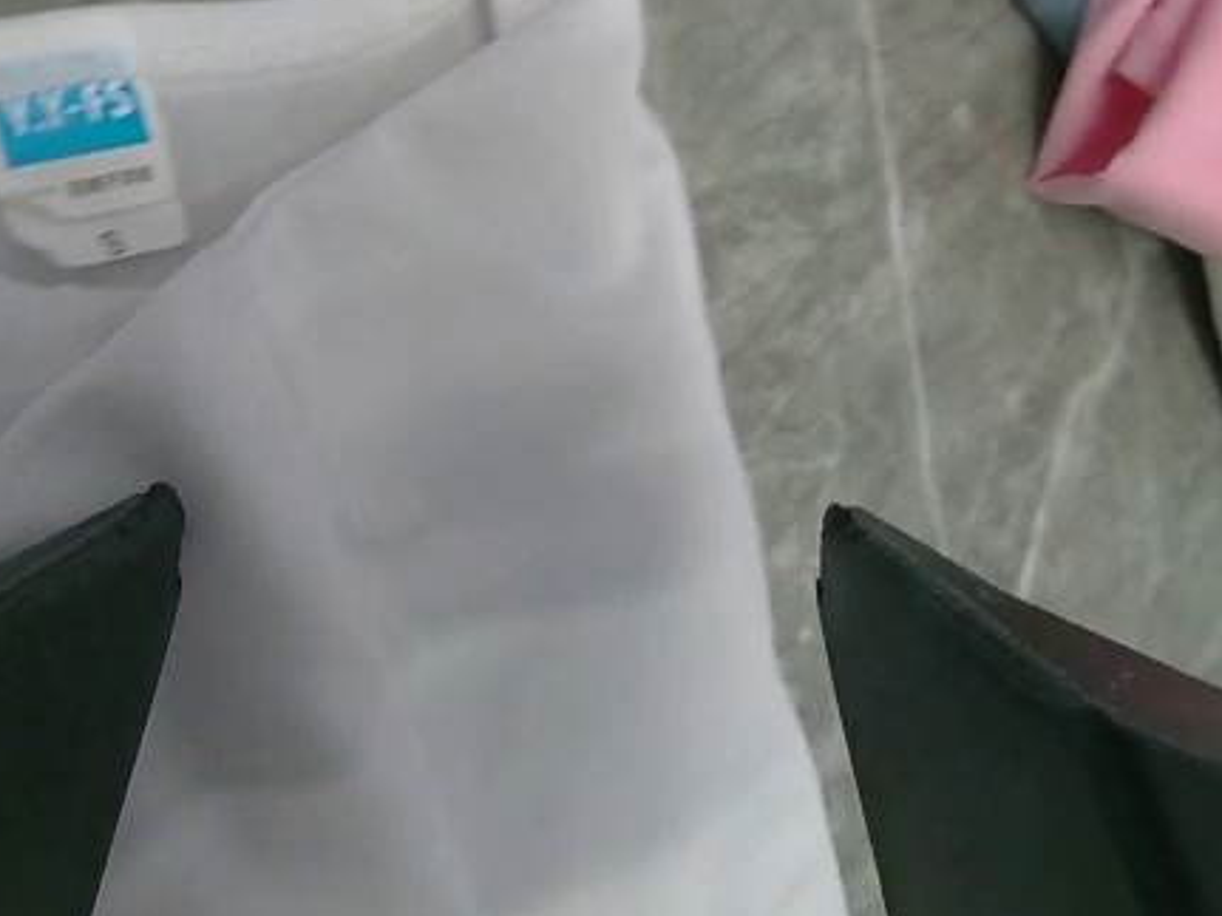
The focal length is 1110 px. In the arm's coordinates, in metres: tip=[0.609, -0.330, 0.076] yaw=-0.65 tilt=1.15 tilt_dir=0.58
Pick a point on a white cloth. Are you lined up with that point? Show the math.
White cloth: at (477, 798)
Where the gripper would land if lowered vertically: (414, 528)
Error right in the image ≈ 0.012 m
Error up in the image ≈ -0.041 m
Image right, in the arm's axes = (cos(yaw), sin(yaw)) = (cos(-0.65), sin(-0.65)) = (0.796, -0.605)
Image up, in the arm's axes = (-sin(yaw), cos(yaw)) = (0.605, 0.796)
Move = error right × image right + error up × image up = 0.012 × (0.796, -0.605) + (-0.041) × (0.605, 0.796) = (-0.015, -0.040) m
New position = tip + move = (0.609, -0.330) + (-0.015, -0.040) = (0.594, -0.370) m
Distance to move = √((-0.015)² + (-0.040)²) = 0.043 m
Lined up (within 0.02 m)? 0.043 ≥ 0.02, so no
